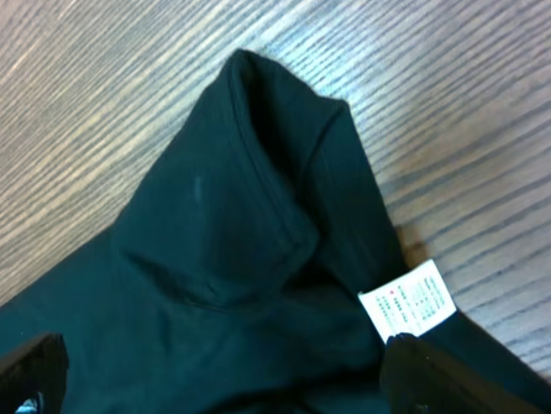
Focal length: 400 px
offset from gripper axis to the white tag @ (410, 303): right: 8.3 cm, then down: 4.1 cm
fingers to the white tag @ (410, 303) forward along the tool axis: 7.2 cm
